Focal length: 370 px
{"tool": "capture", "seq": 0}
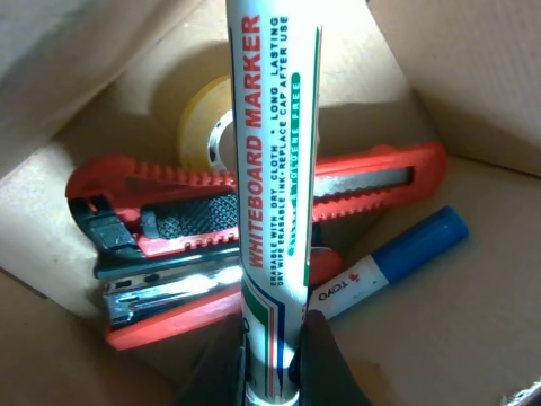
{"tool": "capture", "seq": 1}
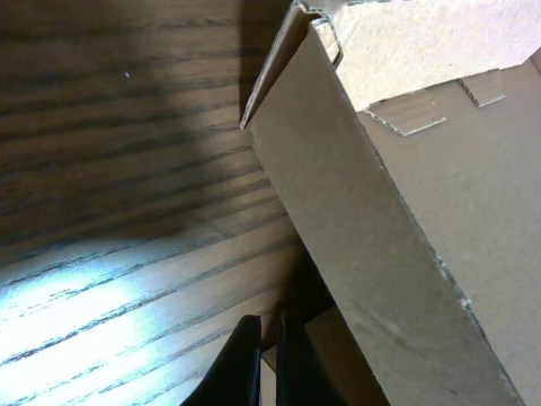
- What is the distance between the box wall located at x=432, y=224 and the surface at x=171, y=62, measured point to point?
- Somewhere around 9.0cm.
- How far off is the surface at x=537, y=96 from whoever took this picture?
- Depth: 18.7cm.
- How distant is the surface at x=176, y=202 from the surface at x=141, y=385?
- I get 6.3cm.
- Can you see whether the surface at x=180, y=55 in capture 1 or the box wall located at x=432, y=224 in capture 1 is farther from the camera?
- It would be the box wall located at x=432, y=224 in capture 1.
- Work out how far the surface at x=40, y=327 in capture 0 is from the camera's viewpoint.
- It's roughly 13.6cm from the lens.
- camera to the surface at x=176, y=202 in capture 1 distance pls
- About 9.8cm from the camera.
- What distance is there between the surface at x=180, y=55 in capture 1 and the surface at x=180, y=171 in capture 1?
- About 2.8cm.
